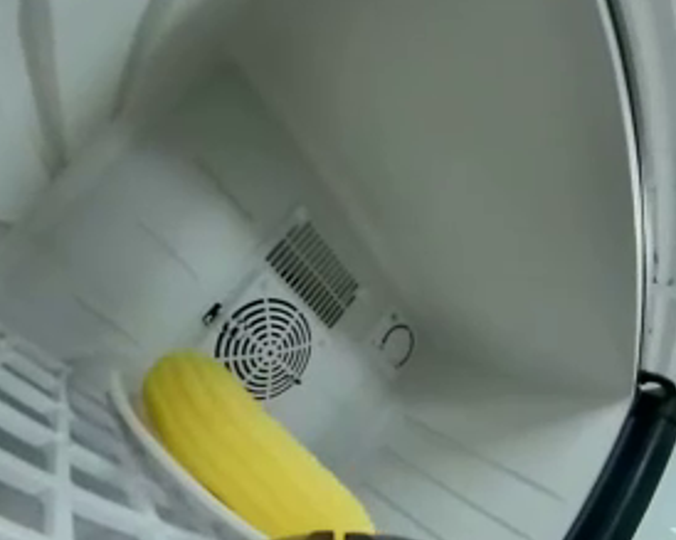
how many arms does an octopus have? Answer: Eight arms.
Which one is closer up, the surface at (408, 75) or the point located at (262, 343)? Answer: The surface at (408, 75).
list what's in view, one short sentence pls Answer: A long yellow object, a white slatted rack, a round vent, a rectangular vent and a black bar in or around a white compartment.
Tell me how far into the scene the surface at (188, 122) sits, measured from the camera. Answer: 0.231 m.
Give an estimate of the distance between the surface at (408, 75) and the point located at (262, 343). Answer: 0.198 m.
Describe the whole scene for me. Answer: The camera is looking into a white, fridge-like compartment with vents on its back wall. A long yellow object with a rounded end sits in the lower part of the view, next to a white slatted rack. A black bar or handle is at the lower right.
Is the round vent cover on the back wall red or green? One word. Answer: White.
